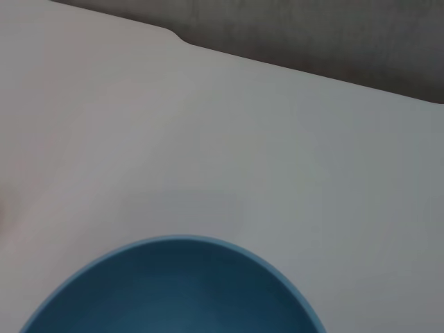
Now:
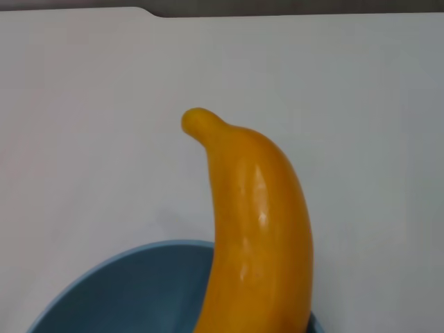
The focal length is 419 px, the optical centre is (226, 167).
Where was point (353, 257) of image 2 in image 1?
[327, 275]
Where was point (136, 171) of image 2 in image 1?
[141, 159]
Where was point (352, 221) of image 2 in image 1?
[331, 246]
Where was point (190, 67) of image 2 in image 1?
[208, 85]
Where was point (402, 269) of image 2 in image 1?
[367, 294]
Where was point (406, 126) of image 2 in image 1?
[387, 180]
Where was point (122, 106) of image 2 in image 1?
[138, 101]
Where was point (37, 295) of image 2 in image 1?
[21, 247]
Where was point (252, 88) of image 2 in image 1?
[261, 116]
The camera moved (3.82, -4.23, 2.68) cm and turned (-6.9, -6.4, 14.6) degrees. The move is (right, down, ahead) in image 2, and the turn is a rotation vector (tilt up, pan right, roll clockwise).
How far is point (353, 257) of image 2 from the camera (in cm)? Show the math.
Same point in image 1: (327, 275)
Lens distortion: small
Without the rotation = (327, 275) rotated by (6.9, 6.4, -14.6) degrees = (393, 191)
Parallax in y = 191 - 257 = -66 px
Pixels from centre = 191 - 167 = 24 px
Depth = (focal length · move down - pixels from centre · move ahead) / parallax = (419 · (-4.23) - 24 · 2.68) / (-66) = (-1772.37 - 64.32) / (-66) = -1836.69 / (-66) = 27.8 cm
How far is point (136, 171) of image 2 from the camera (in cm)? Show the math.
Same point in image 1: (141, 159)
Lens distortion: small
Without the rotation = (141, 159) rotated by (6.9, 6.4, -14.6) degrees = (182, 125)
Parallax in x = 182 - 136 = 46 px
Pixels from centre = 182 - 226 = -44 px
Depth = (focal length · move right - pixels from centre · move ahead) / parallax = (419 · 3.82 - (-44) · 2.68) / 46 = (1600.58 - (-117.92)) / 46 = 1718.5 / 46 = 37.4 cm
